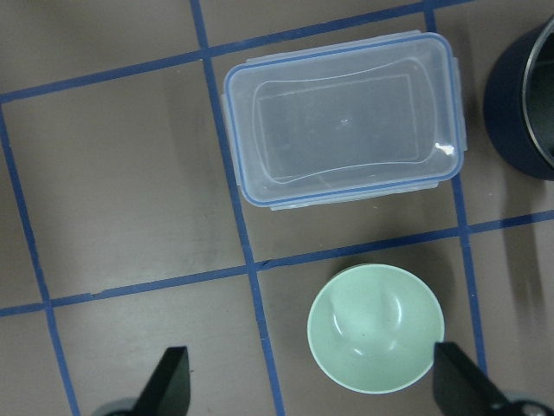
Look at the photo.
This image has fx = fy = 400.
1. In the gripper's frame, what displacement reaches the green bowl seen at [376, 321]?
0.097 meters right, 0.102 meters down and 0.286 meters forward
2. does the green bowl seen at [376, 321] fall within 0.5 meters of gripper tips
yes
